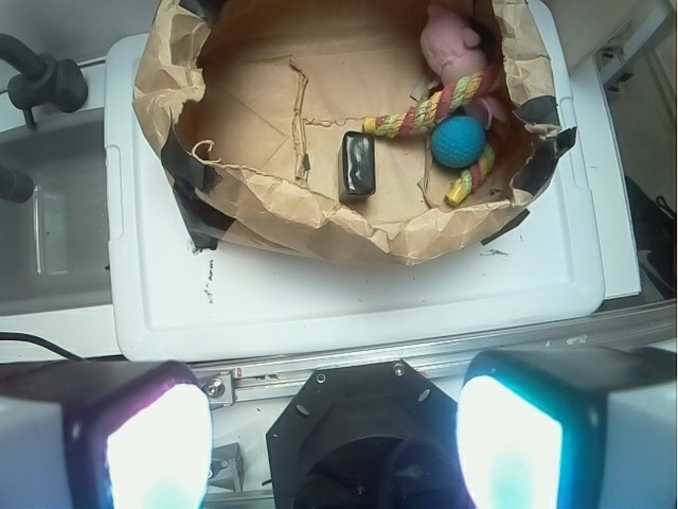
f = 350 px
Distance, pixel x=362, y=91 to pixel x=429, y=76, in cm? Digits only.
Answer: 6
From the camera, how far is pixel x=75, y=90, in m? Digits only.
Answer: 0.30
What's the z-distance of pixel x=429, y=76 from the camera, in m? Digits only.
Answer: 0.28
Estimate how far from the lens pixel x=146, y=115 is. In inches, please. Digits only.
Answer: 7
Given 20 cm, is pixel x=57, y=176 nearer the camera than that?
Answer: No
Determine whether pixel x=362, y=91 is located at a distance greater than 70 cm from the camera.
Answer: No
